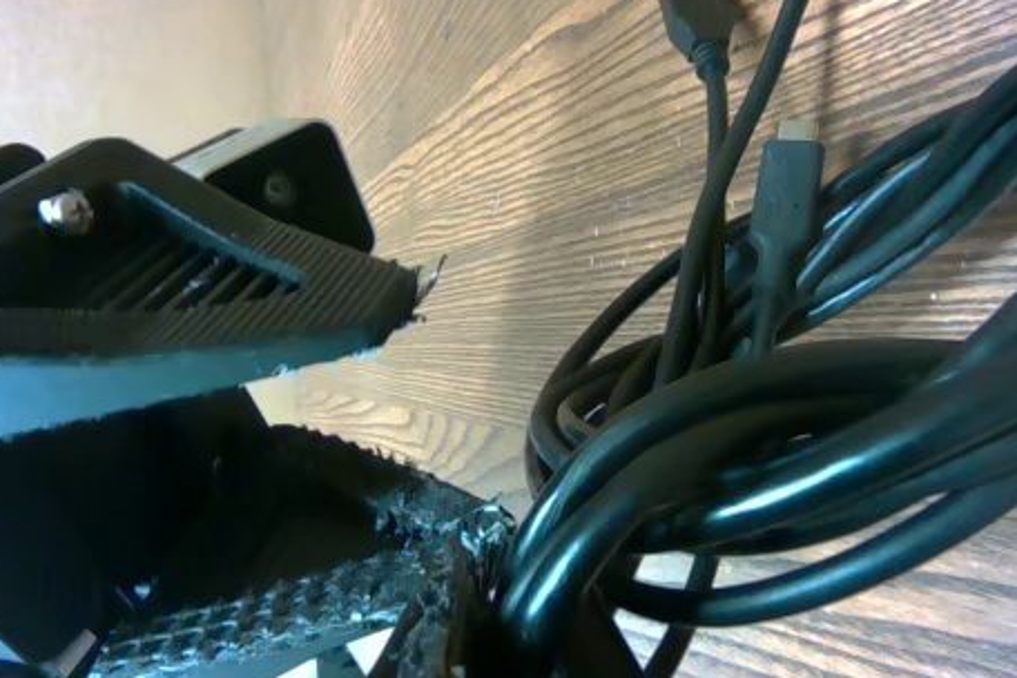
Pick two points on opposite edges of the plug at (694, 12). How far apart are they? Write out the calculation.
Physical span ≈ 1.8 cm
Opposite edges: (666, 21), (730, 1)
Span in the image = √((730 - 666)² + (21 - 1)²) = 67 px
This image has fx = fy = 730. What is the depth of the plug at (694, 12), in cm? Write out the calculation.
Depth = focal length × physical span / span in the image = 730 × 1.8 / 67 = 19.6 cm
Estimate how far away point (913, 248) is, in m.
0.13
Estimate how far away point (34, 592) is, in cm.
12.3
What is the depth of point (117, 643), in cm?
13.1
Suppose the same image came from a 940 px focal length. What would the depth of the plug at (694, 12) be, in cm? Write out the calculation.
Depth = focal length × physical span / span in the image = 940 × 1.8 / 67 = 25.3 cm
